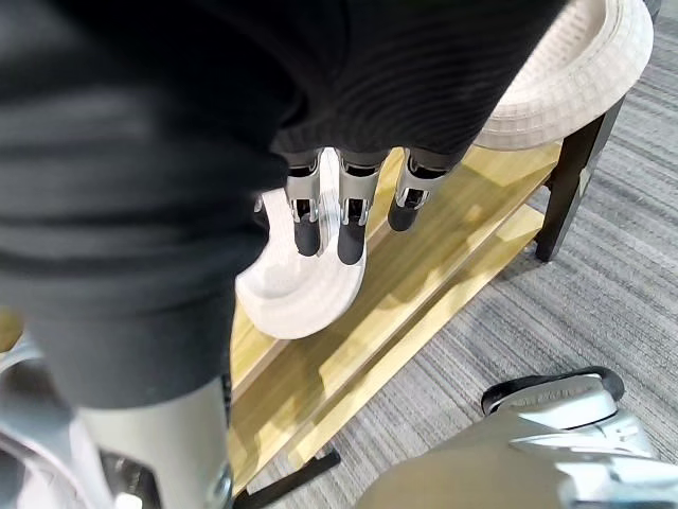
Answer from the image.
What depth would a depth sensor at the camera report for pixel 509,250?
roughly 501 mm
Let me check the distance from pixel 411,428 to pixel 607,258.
roughly 437 mm
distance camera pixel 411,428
roughly 591 mm
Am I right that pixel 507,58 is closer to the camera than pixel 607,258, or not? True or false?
true
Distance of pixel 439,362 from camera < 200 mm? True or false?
false
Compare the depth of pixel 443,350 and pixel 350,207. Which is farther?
pixel 443,350
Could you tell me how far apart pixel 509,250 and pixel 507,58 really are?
roughly 502 mm
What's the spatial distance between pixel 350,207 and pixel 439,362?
roughly 519 mm
